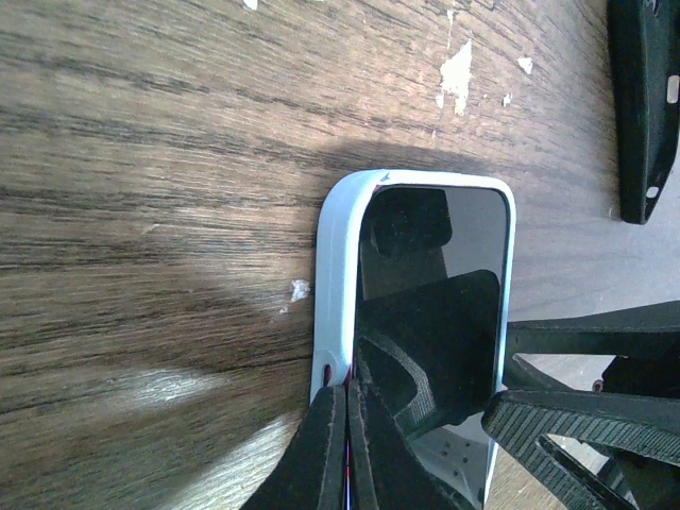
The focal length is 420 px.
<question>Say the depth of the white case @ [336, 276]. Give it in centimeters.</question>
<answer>~9.0cm</answer>
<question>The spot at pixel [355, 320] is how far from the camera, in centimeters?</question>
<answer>~9.3cm</answer>
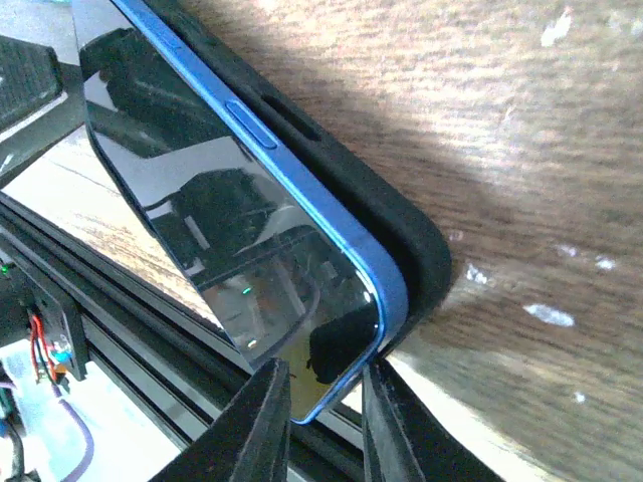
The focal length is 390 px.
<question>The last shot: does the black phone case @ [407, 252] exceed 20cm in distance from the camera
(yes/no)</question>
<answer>no</answer>
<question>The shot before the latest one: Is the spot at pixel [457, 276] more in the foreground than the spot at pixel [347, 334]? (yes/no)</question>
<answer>no</answer>
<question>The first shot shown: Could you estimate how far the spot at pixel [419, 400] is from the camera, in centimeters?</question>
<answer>~11.9cm</answer>
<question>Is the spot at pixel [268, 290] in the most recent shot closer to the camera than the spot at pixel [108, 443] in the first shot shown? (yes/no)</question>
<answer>no</answer>
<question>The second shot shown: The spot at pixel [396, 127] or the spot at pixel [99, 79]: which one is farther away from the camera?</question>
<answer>the spot at pixel [99, 79]</answer>
